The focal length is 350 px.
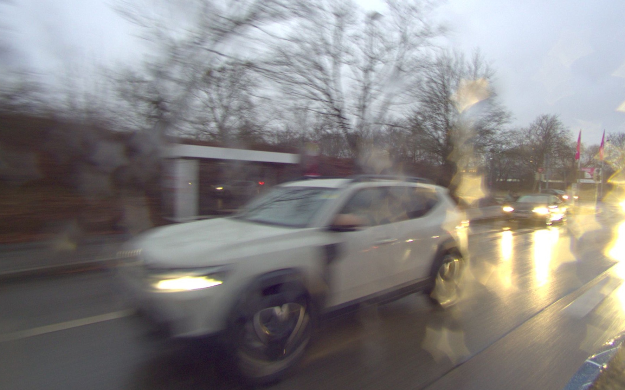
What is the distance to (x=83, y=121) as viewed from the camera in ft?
39.2

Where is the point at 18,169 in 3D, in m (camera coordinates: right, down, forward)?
(-7.98, -0.68, 9.57)

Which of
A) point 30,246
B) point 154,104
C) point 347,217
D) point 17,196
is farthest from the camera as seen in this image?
point 154,104

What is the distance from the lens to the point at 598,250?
8699 mm

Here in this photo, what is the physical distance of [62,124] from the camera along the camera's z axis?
36.8 ft

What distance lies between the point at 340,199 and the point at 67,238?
804 centimetres

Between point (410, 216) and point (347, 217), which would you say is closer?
point (347, 217)

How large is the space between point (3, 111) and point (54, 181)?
2.42 metres

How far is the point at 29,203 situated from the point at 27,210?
414 millimetres

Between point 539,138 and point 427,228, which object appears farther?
point 539,138

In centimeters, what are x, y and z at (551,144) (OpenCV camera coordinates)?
(3777, -768, 5437)

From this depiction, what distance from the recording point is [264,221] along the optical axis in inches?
137

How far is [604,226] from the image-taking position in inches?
580

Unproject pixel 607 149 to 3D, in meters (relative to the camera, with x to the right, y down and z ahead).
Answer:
(43.04, -6.38, 50.16)

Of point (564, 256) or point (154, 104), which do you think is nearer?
point (564, 256)

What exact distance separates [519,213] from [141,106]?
55.5 feet

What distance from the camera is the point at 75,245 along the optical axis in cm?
785

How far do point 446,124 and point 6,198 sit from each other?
2741 cm

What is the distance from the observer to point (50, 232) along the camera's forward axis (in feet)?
28.7

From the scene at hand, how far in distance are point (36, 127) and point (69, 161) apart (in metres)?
1.17

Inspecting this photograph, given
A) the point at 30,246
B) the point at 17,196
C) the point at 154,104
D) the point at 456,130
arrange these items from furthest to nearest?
the point at 456,130 → the point at 154,104 → the point at 17,196 → the point at 30,246

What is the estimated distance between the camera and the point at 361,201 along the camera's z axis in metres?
3.93

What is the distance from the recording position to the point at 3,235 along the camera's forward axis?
318 inches
